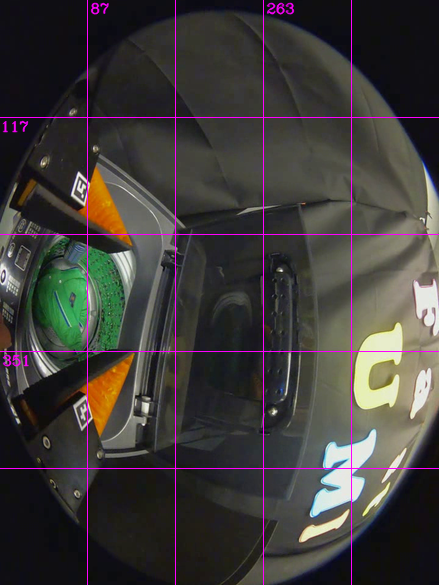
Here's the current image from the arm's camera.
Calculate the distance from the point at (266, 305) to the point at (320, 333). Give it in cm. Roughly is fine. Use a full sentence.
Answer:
In the real scene, the point at (266, 305) and the point at (320, 333) are separated by 49 centimeters, point to point.
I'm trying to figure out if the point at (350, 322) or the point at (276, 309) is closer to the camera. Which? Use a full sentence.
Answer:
Of the point at (350, 322) and the point at (276, 309), nearest the camera position is the point at (276, 309).
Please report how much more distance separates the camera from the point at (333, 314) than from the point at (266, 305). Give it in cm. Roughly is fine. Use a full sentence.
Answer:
Taking the point at (266, 305) as the reference, the point at (333, 314) is farther away by 34 centimeters.
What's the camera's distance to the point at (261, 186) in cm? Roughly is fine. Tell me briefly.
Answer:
The depth of the point at (261, 186) is 59 centimeters.
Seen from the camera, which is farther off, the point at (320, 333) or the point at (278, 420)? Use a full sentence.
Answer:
Given the point at (320, 333) and the point at (278, 420), the farther one from the lens is the point at (320, 333).
